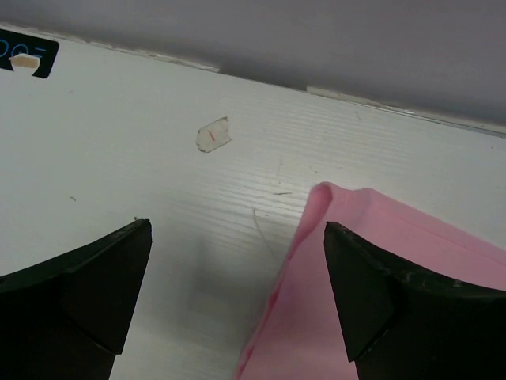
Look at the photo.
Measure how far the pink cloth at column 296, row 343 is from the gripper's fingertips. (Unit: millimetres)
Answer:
114
